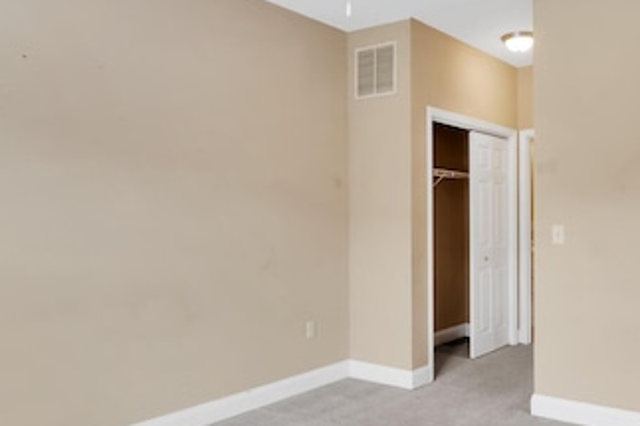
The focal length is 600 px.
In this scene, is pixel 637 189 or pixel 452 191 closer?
pixel 637 189

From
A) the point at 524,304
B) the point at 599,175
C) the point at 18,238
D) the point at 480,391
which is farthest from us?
the point at 524,304

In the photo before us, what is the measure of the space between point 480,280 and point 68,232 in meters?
3.50

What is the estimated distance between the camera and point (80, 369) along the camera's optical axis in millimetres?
3189

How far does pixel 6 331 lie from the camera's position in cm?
293

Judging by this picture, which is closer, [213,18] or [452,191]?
[213,18]

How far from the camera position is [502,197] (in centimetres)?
561

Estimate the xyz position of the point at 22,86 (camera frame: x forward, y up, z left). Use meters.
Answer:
(3.02, 0.61, 1.43)

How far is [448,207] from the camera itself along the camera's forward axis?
6.13 meters

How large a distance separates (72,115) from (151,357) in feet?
4.60

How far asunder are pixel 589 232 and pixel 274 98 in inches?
89.6

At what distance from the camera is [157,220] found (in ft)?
11.6

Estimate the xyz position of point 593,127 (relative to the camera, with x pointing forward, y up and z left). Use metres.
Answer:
(3.57, 0.52, -1.67)

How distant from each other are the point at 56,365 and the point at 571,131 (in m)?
3.22

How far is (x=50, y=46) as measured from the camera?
312 centimetres

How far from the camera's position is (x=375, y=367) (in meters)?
4.63

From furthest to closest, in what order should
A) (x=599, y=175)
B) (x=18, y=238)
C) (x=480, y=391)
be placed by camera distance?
(x=480, y=391), (x=599, y=175), (x=18, y=238)

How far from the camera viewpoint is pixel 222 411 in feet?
12.6

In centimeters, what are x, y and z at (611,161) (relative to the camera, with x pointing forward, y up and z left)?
(350, 31, -175)

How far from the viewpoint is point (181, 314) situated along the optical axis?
365 centimetres

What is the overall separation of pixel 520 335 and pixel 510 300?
372 mm

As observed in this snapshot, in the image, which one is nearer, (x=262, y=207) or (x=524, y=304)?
(x=262, y=207)

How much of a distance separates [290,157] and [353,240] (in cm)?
91
